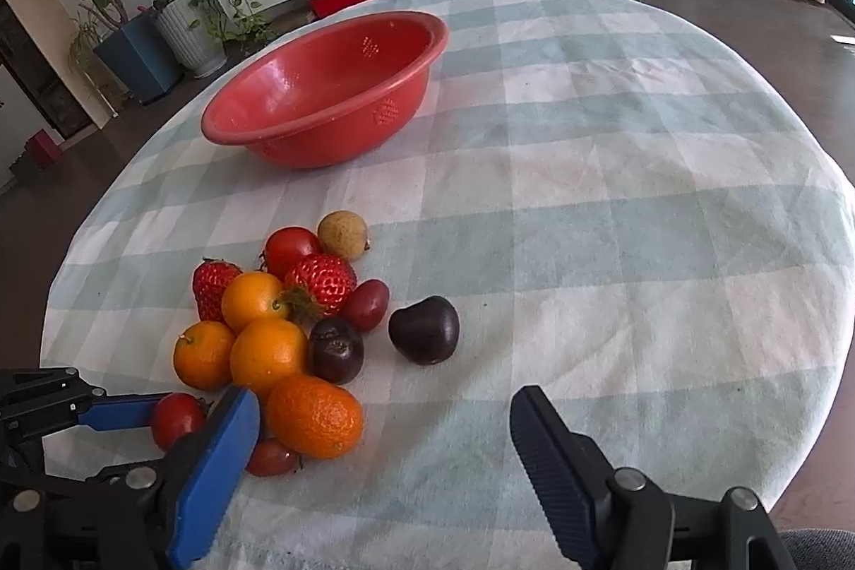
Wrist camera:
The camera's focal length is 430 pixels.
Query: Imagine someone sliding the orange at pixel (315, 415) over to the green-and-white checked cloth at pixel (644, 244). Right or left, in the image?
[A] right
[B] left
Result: [A] right
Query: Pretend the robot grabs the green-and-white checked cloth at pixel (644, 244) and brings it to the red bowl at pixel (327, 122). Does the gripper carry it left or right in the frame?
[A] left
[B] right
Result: [A] left
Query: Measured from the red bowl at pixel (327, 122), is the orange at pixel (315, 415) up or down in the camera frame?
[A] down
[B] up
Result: [A] down
